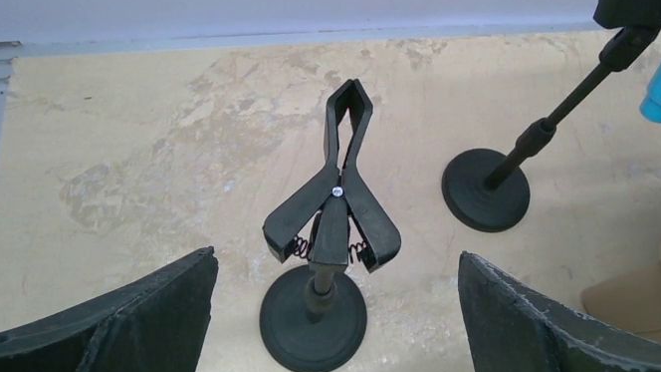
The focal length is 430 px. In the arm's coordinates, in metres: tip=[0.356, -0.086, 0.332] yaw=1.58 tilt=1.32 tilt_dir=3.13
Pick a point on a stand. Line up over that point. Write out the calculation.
Stand: pixel (297, 332)
Going straight down, the gripper lands at: (336, 266)
Offset right in the image ~ -0.019 m
Offset up in the image ~ 0.021 m, after correcting for the viewing angle (in raw pixels, the point is below the landing spot)
Image right, in the arm's axes = (cos(yaw), sin(yaw)) = (cos(1.58), sin(1.58)) = (-0.009, 1.000)
Image up, in the arm's axes = (-sin(yaw), cos(yaw)) = (-1.000, -0.009)
Move = offset right * image right + offset up * image up = -0.019 * (-0.009, 1.000) + 0.021 * (-1.000, -0.009) = (-0.021, -0.019) m
New position = tip + move = (0.356, -0.086) + (-0.021, -0.019) = (0.335, -0.105) m
Length of the move = sqrt((-0.021)**2 + (-0.019)**2) = 0.028 m
Already lined up (within 0.02 m)? 0.028 >= 0.02, so no
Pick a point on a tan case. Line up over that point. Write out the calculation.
Tan case: pixel (657, 302)
Going straight down, the gripper lands at: (336, 266)
Offset right in the image ~ 0.297 m
Offset up in the image ~ 0.037 m, after correcting for the viewing angle (in raw pixels, the point is below the landing spot)
Image right, in the arm's axes = (cos(yaw), sin(yaw)) = (cos(1.58), sin(1.58)) = (-0.009, 1.000)
Image up, in the arm's axes = (-sin(yaw), cos(yaw)) = (-1.000, -0.009)
Move = offset right * image right + offset up * image up = 0.297 * (-0.009, 1.000) + 0.037 * (-1.000, -0.009) = (-0.040, 0.297) m
New position = tip + move = (0.356, -0.086) + (-0.040, 0.297) = (0.316, 0.211) m
Length of the move = sqrt((-0.040)**2 + 0.297**2) = 0.300 m
Already lined up (within 0.02 m)? 0.300 >= 0.02, so no
